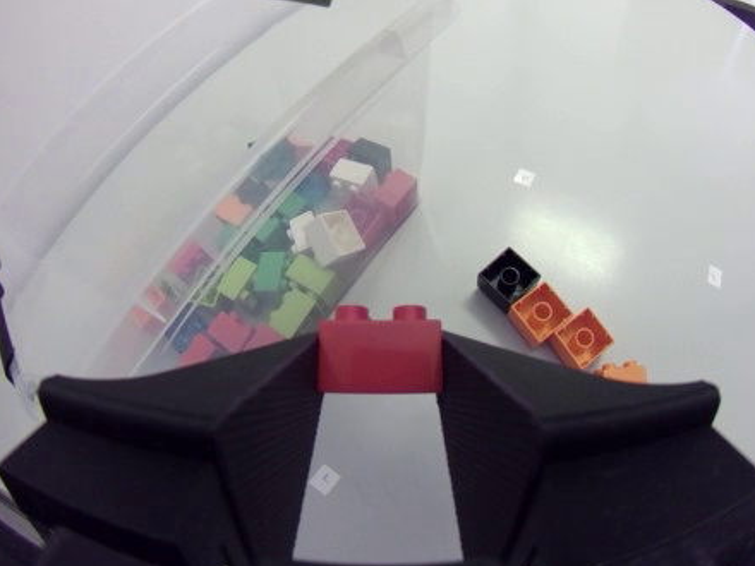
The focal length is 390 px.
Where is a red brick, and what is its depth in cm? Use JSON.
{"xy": [378, 345], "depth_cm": 9.7}
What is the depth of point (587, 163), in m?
0.312
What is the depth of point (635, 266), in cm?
25.6
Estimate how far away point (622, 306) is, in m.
0.244
